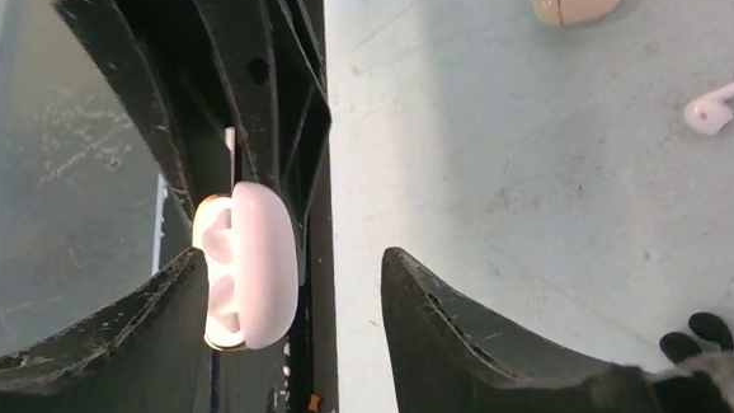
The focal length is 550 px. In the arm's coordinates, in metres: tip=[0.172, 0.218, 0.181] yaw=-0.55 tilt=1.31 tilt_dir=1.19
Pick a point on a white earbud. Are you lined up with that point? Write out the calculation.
White earbud: at (707, 112)
Spot straight below the gripper: (477, 332)
Error right in the image: about 0.119 m
Error up in the image: about 0.085 m
Image right, in the arm's axes = (cos(yaw), sin(yaw)) = (cos(-0.55), sin(-0.55)) = (0.853, -0.523)
Image up, in the arm's axes = (-sin(yaw), cos(yaw)) = (0.523, 0.853)
Move = error right * image right + error up * image up = 0.119 * (0.853, -0.523) + 0.085 * (0.523, 0.853) = (0.146, 0.010) m
Target = tip + move = (0.172, 0.218) + (0.146, 0.010) = (0.318, 0.228) m
Distance to move = sqrt(0.146^2 + 0.010^2) = 0.146 m
Lined up (within 0.02 m)? 0.146 >= 0.02, so no
